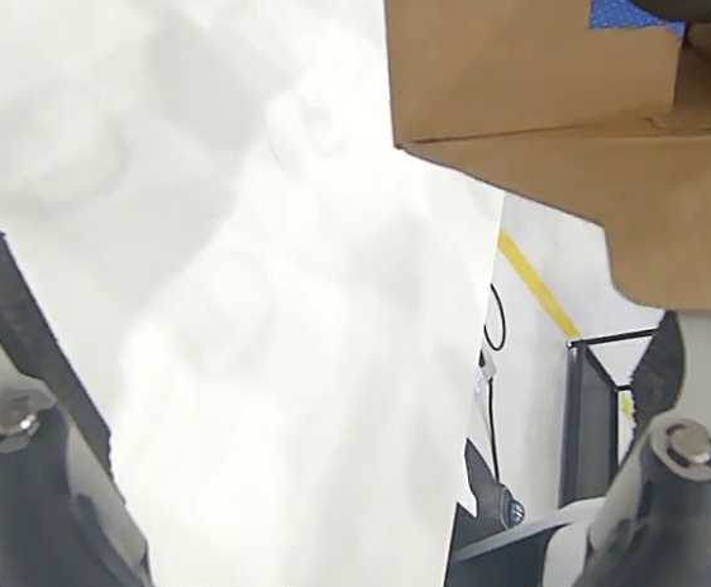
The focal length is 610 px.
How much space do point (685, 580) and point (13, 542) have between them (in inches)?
2.83

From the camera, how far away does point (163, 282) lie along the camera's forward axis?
31.6 centimetres

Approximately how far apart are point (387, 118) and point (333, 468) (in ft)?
0.984

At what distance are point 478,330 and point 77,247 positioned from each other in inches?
16.16

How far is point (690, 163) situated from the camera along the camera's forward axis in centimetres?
11.1

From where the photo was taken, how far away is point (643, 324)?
291.5 centimetres

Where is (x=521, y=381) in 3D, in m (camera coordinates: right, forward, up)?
(0.540, 1.981, -0.284)

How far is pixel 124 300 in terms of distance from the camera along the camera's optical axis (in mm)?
295

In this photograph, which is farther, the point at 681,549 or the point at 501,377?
the point at 501,377

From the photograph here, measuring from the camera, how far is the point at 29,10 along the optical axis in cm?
27.8

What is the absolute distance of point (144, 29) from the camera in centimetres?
33.1

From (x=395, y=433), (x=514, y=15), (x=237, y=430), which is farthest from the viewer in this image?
(x=395, y=433)

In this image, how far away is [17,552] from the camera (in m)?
0.065

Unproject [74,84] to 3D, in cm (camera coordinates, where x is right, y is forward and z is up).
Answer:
(-13.9, 29.2, 10.3)

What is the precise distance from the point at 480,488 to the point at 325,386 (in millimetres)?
681

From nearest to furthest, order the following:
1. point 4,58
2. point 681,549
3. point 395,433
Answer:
point 681,549
point 4,58
point 395,433

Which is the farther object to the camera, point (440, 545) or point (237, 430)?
point (440, 545)

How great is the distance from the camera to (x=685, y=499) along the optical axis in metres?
0.075

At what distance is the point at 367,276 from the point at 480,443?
1.376 meters

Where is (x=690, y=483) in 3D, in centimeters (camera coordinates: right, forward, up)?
(4.3, 7.7, -2.4)

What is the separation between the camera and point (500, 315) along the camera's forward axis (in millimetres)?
1973

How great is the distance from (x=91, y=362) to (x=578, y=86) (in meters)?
0.240

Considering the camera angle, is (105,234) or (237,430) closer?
(105,234)
